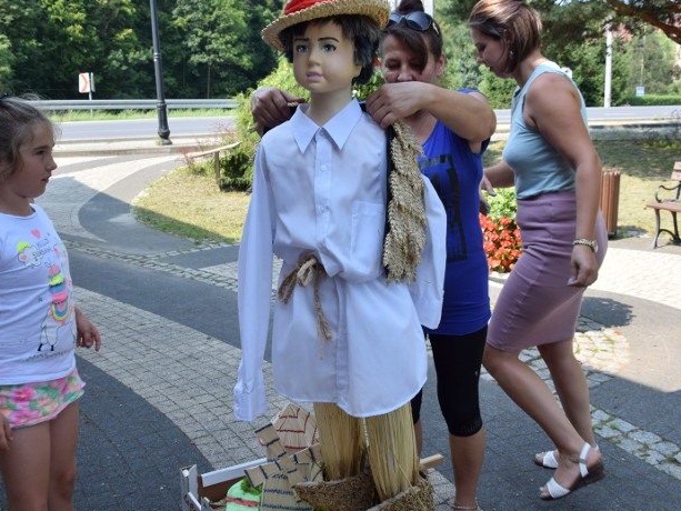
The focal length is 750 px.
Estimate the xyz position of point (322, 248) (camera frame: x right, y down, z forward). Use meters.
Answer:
(-0.05, -0.02, 2.11)

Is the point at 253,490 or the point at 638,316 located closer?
the point at 253,490

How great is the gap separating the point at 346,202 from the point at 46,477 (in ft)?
4.19

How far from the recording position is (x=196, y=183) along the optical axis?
48.4 feet

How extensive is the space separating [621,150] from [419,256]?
667 inches

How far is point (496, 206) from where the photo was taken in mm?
6956

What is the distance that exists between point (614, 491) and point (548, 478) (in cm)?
30

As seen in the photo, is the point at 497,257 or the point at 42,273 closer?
the point at 42,273

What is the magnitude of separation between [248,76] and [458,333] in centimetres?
5761

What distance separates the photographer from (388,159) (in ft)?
7.21

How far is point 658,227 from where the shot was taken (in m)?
9.01

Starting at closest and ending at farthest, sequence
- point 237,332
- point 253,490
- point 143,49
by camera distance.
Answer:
point 253,490, point 237,332, point 143,49

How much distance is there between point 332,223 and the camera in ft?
6.92

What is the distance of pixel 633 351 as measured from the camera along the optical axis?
17.5 feet

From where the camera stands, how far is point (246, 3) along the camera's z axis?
2412 inches

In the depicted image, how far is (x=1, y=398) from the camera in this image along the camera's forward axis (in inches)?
89.9

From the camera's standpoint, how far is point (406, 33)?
2.57m

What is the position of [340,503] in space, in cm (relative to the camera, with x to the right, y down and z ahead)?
(0, 78, 236)

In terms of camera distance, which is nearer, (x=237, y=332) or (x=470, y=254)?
(x=470, y=254)

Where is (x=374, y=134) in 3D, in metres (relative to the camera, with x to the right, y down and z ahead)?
(0.10, -0.35, 2.19)

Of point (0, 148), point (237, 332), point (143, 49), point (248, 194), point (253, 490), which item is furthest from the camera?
point (143, 49)

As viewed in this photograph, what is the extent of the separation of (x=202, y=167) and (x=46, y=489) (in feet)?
44.8

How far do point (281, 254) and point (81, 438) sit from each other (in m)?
2.30
